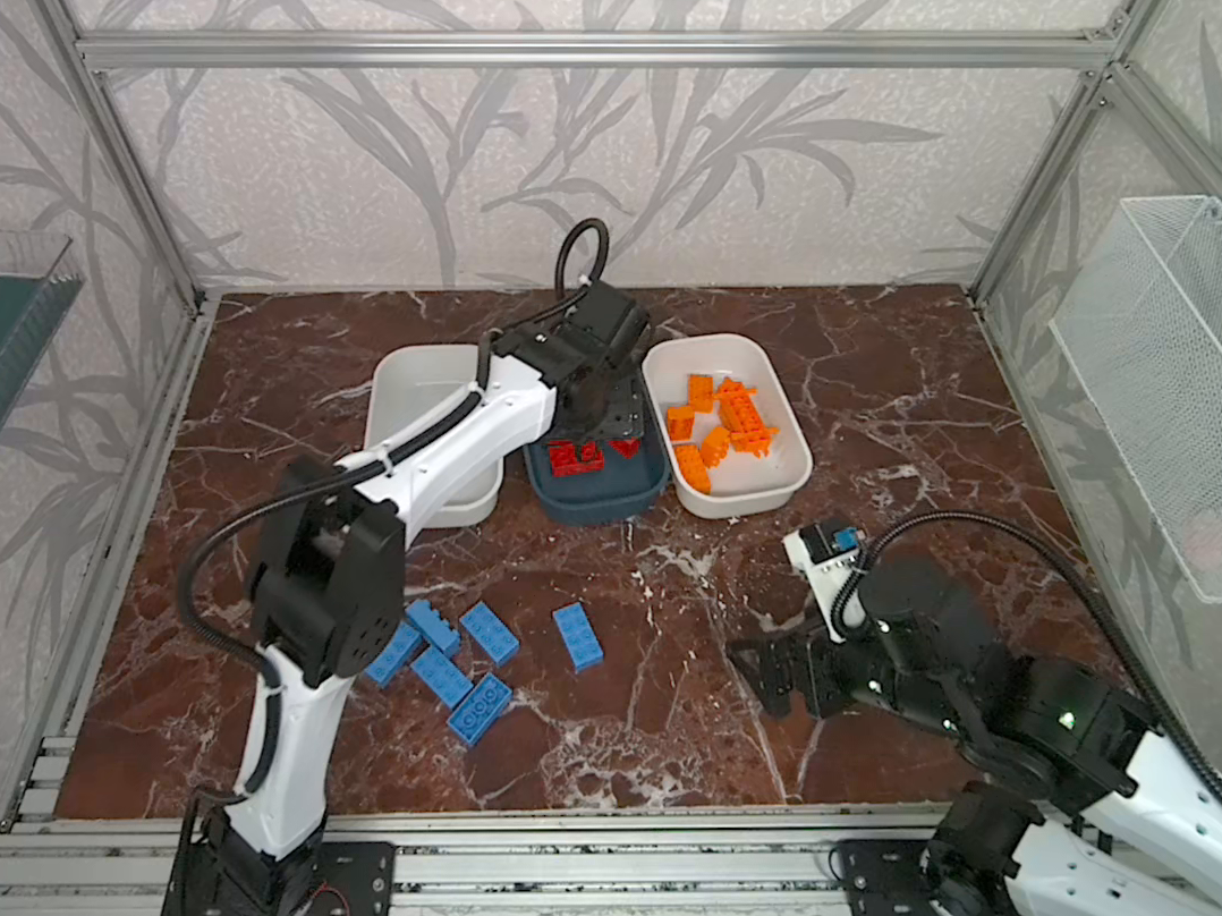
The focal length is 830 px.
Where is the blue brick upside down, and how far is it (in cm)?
(475, 714), 83.5 cm
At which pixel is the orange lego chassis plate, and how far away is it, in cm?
(741, 417), 103.5 cm
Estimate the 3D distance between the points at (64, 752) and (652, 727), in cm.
59.7
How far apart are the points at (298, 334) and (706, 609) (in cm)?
67.1
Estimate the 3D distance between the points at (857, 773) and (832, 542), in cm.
31.3
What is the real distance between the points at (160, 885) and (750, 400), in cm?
80.1
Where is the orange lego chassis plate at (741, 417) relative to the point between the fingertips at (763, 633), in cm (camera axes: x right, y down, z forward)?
4.5, -17.6, 28.4
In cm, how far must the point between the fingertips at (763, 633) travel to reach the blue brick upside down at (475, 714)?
30.0
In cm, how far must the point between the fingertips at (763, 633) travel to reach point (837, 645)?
10.4
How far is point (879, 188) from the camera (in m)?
1.149
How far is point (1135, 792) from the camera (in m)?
0.482
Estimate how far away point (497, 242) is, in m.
1.210
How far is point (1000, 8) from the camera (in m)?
0.951
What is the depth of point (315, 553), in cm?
56.2
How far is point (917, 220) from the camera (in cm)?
118.9
